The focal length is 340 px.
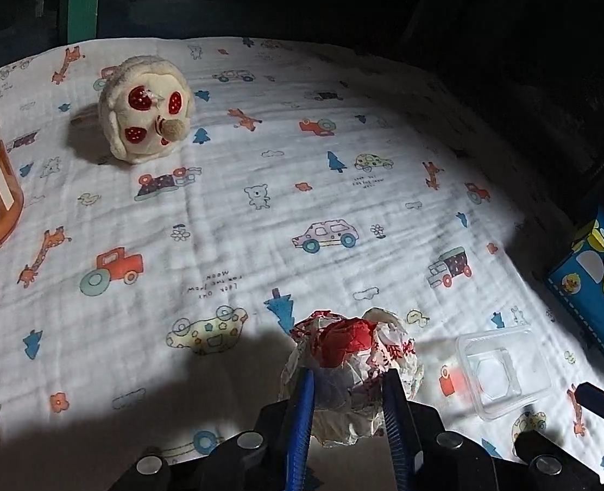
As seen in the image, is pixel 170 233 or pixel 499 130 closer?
pixel 170 233

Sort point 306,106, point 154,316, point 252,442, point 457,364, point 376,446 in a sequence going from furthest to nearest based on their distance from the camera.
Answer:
point 306,106 → point 457,364 → point 154,316 → point 376,446 → point 252,442

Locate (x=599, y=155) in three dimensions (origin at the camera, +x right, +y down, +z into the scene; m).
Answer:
(0.479, -0.178, 0.378)

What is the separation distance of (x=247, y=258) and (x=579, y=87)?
0.597 metres

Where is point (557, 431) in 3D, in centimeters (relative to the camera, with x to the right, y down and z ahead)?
(20.0, 14.1, 17.5)

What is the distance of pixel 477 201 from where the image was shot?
1.105 feet

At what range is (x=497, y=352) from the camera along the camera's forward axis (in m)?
0.214

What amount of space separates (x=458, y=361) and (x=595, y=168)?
0.442 metres

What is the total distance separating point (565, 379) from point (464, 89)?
580 mm

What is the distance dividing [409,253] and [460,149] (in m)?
0.251

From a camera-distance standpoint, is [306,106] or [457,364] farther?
[306,106]

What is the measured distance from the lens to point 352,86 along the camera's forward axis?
45.2 centimetres

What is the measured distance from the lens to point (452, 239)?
0.281 metres

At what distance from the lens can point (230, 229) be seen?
23.2cm

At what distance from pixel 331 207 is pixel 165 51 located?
310 mm

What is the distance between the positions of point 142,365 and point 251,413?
0.215ft

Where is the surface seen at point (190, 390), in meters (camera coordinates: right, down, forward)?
(-0.061, 0.074, 0.157)

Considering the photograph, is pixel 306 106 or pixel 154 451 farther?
pixel 306 106

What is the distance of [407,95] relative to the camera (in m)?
0.489

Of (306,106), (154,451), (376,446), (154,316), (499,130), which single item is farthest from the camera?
(499,130)

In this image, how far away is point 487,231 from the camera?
1.007 ft

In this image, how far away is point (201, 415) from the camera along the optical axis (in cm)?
15.0

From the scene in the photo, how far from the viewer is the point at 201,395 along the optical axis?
15.7 cm
